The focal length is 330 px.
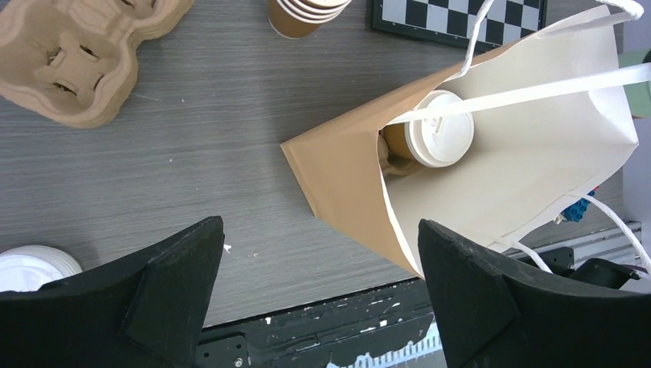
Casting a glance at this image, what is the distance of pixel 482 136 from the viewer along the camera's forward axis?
0.40 meters

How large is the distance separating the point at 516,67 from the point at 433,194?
145mm

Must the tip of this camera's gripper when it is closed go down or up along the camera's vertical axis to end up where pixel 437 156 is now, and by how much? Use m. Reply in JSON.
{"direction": "up", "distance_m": 0.052}

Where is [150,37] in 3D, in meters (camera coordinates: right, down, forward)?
(-0.181, -0.153, 0.340)

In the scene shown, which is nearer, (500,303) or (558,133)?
(500,303)

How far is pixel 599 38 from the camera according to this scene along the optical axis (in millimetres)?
245

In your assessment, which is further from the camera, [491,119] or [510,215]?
[491,119]

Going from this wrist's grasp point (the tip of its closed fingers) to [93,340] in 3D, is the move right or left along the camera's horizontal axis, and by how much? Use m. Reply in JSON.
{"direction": "left", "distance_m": 0.044}

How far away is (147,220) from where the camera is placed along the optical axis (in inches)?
15.55

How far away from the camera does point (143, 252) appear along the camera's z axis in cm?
10.2

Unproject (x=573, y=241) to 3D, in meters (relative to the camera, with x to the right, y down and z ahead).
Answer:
(0.478, 0.106, 0.632)

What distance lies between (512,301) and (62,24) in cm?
41.7

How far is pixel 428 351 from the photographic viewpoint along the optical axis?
53.6 centimetres

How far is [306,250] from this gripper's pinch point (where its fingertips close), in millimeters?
321

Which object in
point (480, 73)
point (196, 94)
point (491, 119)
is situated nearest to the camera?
point (480, 73)

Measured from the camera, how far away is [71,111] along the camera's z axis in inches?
12.18

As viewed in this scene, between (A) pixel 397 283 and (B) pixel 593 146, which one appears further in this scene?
(A) pixel 397 283

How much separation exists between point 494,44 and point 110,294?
0.60 meters

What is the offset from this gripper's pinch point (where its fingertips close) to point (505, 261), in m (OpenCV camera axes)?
(0.054, 0.004, -0.055)

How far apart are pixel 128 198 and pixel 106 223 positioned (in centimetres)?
3.7

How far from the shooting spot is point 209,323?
426 millimetres

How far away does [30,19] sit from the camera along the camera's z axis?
0.29 m

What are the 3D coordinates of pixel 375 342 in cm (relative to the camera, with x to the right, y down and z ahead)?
(7.6, 23.7, 50.2)

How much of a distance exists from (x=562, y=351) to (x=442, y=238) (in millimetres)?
60

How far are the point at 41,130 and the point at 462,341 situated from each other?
0.45m

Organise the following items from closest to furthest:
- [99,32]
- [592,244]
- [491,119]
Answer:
[99,32], [491,119], [592,244]

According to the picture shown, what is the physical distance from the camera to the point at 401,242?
0.705 feet
